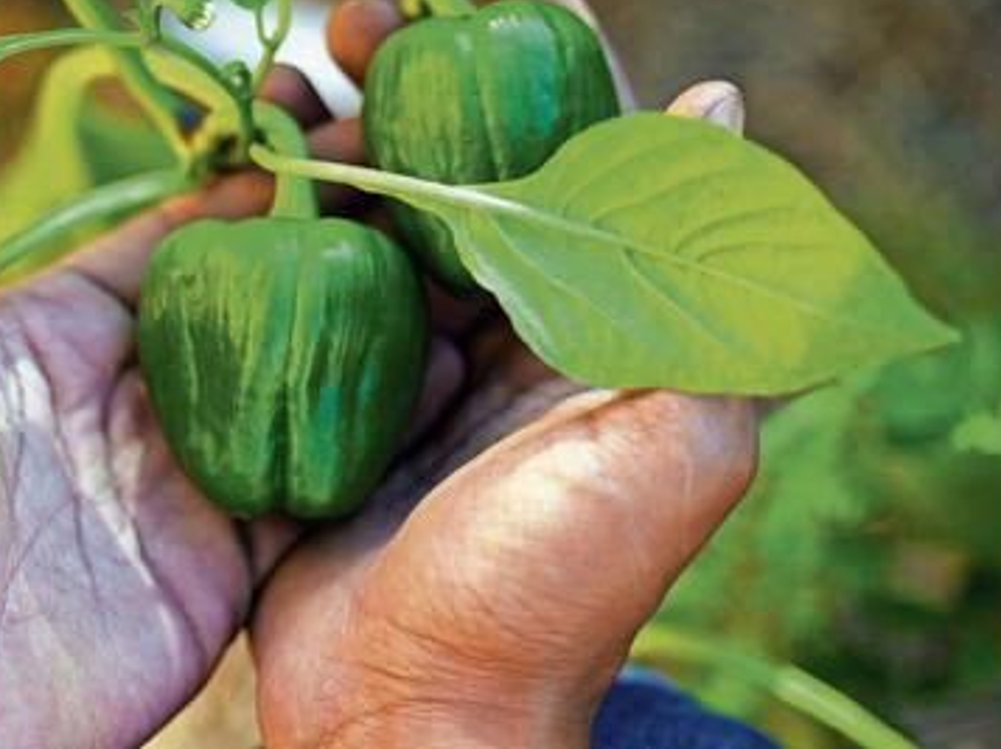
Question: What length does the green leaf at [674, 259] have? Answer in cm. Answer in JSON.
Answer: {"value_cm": 12.1}

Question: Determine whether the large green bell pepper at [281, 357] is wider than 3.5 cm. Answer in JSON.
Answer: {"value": true}

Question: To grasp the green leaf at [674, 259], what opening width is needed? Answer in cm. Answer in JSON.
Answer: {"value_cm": 4.6}

